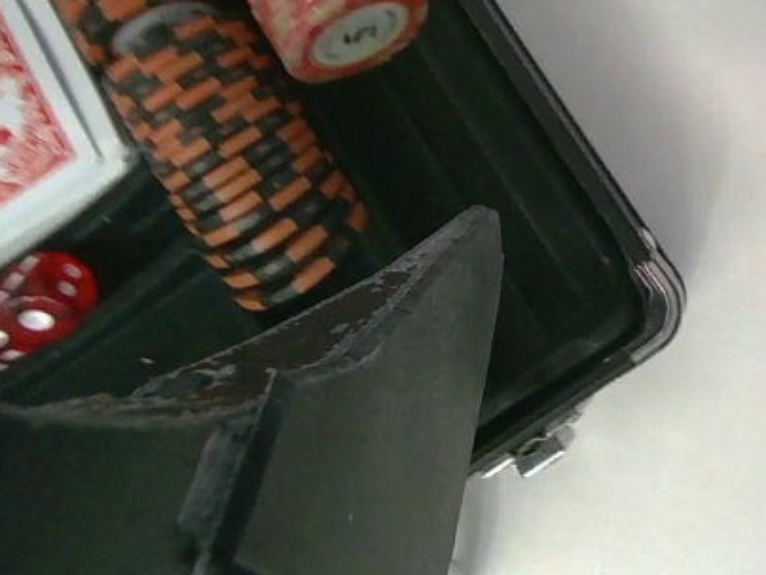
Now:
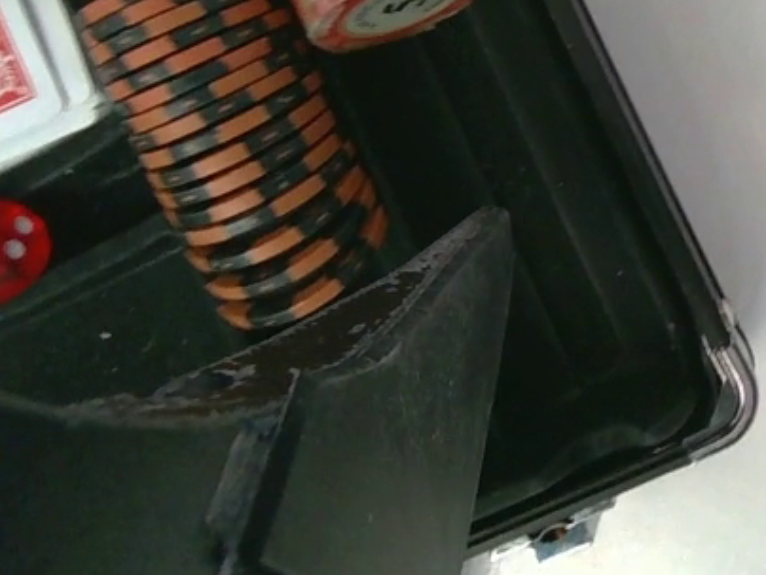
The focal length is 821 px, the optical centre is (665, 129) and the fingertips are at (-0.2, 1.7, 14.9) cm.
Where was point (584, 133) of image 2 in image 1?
[517, 117]
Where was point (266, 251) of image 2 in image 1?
[268, 240]
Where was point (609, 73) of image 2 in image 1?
[529, 65]
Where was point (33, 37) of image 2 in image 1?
[70, 108]
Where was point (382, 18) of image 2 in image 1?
[344, 48]
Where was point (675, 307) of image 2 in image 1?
[607, 243]
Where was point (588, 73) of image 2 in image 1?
[512, 68]
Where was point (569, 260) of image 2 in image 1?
[520, 227]
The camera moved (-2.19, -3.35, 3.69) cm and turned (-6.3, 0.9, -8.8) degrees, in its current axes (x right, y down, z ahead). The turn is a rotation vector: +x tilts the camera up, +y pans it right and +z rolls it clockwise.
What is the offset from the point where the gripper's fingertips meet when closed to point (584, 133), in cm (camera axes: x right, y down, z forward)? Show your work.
Match in image 1: (517, 117)
Lens distortion: small
With the camera's turn undone = (517, 117) rotated by (6.3, -0.9, 8.8) degrees = (513, 2)
Parallax in y = 2 − 133 = -131 px
Pixels from centre = 2 − 129 = -127 px
Depth = (focal length × move down − pixels from centre × move ahead) / parallax = (821 × (-3.35) − (-127) × 3.69) / (-131) = (-2750.35 − (-468.63)) / (-131) = -2281.72 / (-131) = 17.4 cm
Right of the camera = (x − centre x) × depth / focal length = (584 − 665) × 17.4 / 821 = -1.7 cm
Down from the camera = (y − centre y) × depth / focal length = (133 − 129) × 17.4 / 821 = 0.1 cm
From the fingertips = (right, down, depth) − fingertips = (-1.7, 0.1, 17.4) − (-0.2, 1.7, 14.9) = (-1.5, -1.6, 2.5) cm
Between the fingers? no
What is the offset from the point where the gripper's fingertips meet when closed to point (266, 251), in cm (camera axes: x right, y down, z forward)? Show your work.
Match in image 1: (268, 240)
Lens distortion: small
With the camera's turn undone = (268, 240) rotated by (6.3, -0.9, 8.8) degrees = (248, 87)
Parallax in y = 87 − 251 = -164 px
Pixels from centre = 87 − 129 = -42 px
Depth = (focal length × move down − pixels from centre × move ahead) / parallax = (821 × (-3.35) − (-42) × 3.69) / (-164) = (-2750.35 − (-154.98)) / (-164) = -2595.37 / (-164) = 15.8 cm
Right of the camera = (x − centre x) × depth / focal length = (266 − 665) × 15.8 / 821 = -7.7 cm
Down from the camera = (y − centre y) × depth / focal length = (251 − 129) × 15.8 / 821 = 2.3 cm
From the fingertips = (right, down, depth) − fingertips = (-7.7, 2.3, 15.8) − (-0.2, 1.7, 14.9) = (-7.5, 0.6, 0.9) cm
Between the fingers? no
